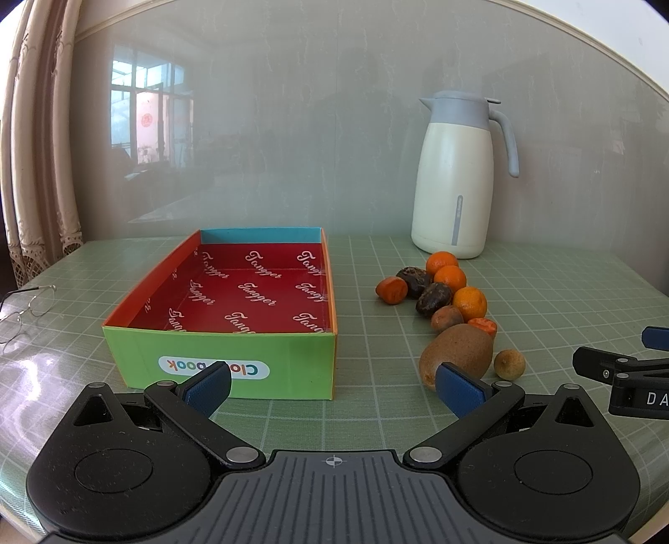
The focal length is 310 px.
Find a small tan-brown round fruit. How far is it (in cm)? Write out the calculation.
Pixel: (447, 316)
Endpoints: (430, 324), (460, 312)
Apparent span = √((460 − 430)² + (324 − 312)²) = 32 px
Real span ≈ 2.9 cm
Distance = focal length × real span / apparent span = 310 × 2.9 / 32 = 28.1 cm
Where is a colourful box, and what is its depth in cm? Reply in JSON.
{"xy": [242, 297], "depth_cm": 33.5}
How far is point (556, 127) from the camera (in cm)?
47.0
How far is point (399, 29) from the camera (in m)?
0.413
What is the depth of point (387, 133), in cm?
50.6
